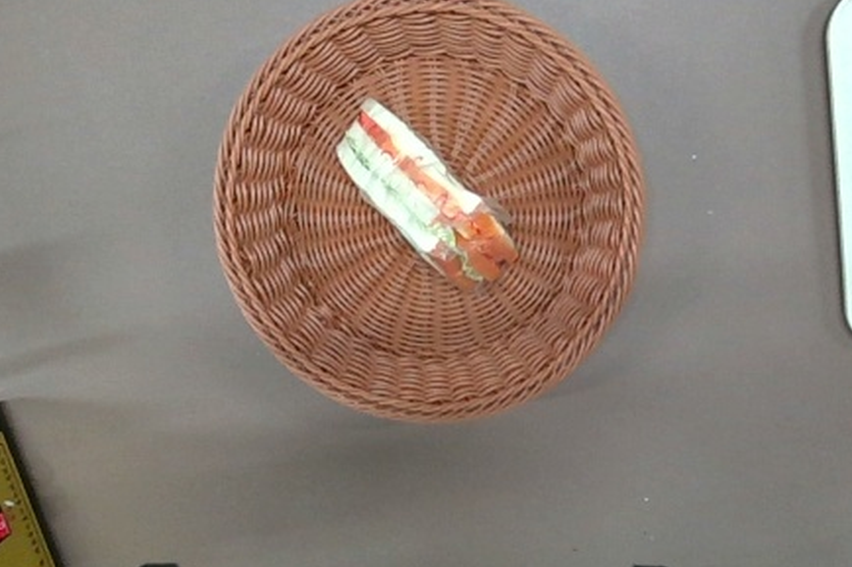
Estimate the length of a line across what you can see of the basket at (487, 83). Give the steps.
Real span: about 29.1 cm
Edge pixels: (214, 205), (642, 205)
Span in the image = 642 - 214 = 428 px
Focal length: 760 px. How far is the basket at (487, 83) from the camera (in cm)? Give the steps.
Distance from the camera = focal length * real span / span in the image = 760 * 29.1 / 428 = 51.7 cm
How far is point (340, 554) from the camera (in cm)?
64.0
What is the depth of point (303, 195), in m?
0.560
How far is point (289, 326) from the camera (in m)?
0.552
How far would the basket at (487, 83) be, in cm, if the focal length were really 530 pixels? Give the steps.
Distance from the camera = focal length * real span / span in the image = 530 * 29.1 / 428 = 36.0 cm
